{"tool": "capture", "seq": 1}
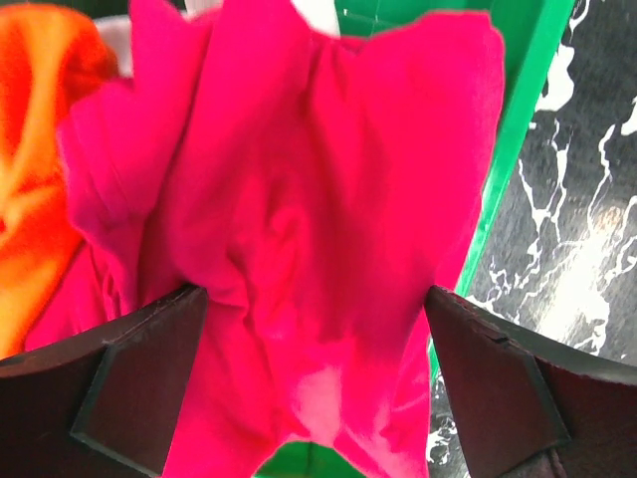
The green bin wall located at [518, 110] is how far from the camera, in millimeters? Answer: 153 millimeters.
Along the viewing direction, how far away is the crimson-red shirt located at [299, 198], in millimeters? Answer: 147 millimeters.
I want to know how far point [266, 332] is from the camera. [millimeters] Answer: 151 millimeters.
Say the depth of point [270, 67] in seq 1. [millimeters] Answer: 101 millimeters.
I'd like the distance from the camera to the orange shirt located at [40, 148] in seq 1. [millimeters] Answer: 101 millimeters.
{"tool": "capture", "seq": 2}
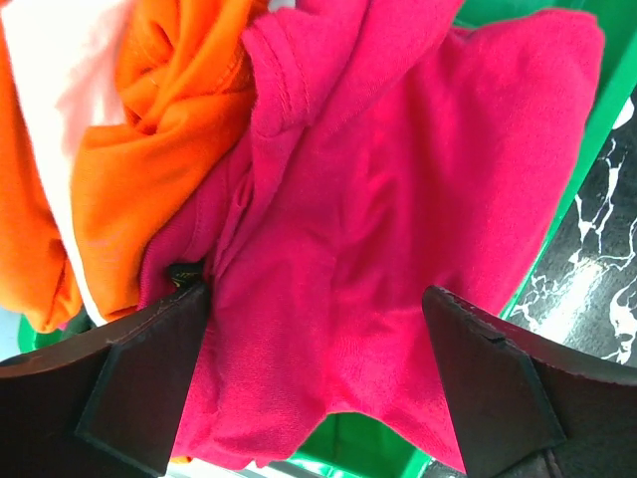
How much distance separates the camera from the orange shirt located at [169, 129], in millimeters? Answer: 108 millimeters.
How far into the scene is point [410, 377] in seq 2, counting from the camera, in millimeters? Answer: 171 millimeters.
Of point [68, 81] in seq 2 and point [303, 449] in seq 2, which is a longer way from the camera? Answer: Point [303, 449] in seq 2.
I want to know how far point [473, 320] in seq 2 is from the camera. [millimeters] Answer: 104 millimeters.
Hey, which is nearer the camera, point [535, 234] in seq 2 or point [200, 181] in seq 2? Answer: Point [200, 181] in seq 2.
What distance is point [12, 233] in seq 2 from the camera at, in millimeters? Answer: 128 millimeters.
